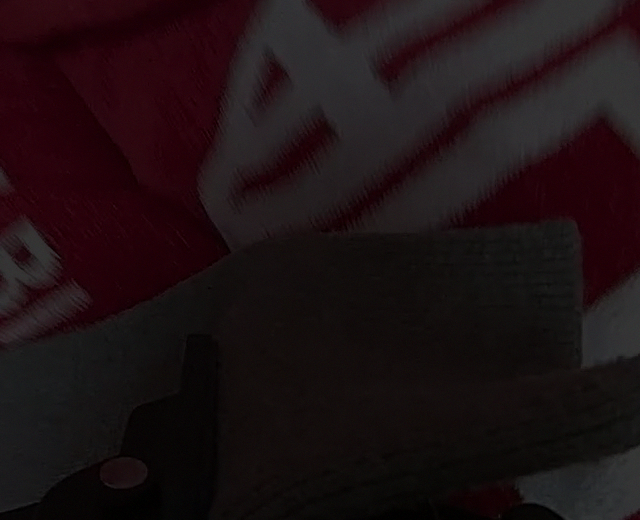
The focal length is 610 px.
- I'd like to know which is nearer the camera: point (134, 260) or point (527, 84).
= point (527, 84)
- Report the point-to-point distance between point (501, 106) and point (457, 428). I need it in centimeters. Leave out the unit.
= 9.8
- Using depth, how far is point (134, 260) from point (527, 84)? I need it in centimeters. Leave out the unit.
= 12.8
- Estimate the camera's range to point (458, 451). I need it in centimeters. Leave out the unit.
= 7.9
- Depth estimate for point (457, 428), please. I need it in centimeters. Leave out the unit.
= 8.1
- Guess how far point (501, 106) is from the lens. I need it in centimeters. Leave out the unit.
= 15.1
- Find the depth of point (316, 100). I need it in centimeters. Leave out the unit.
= 18.2
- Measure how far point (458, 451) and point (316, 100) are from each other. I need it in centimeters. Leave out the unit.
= 12.9
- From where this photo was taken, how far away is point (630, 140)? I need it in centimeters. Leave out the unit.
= 13.2
